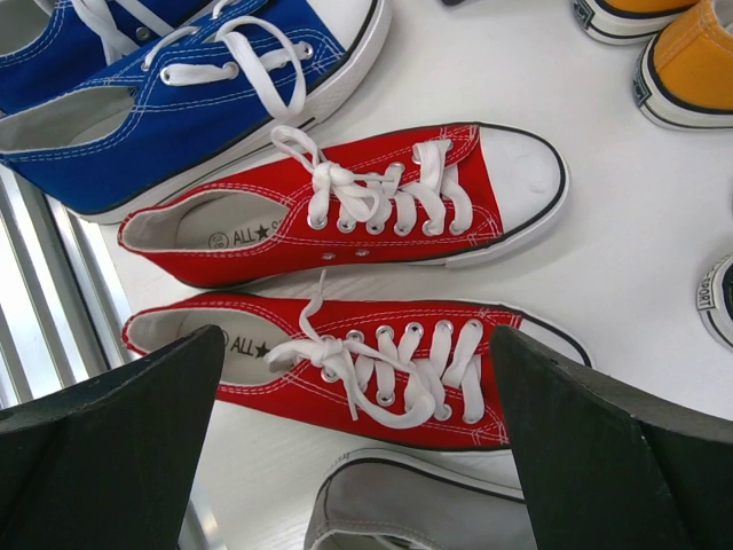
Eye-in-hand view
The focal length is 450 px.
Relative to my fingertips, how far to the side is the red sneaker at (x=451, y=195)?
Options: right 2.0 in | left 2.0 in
right 2.0 in
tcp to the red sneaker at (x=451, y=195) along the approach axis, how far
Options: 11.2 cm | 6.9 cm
11.2 cm
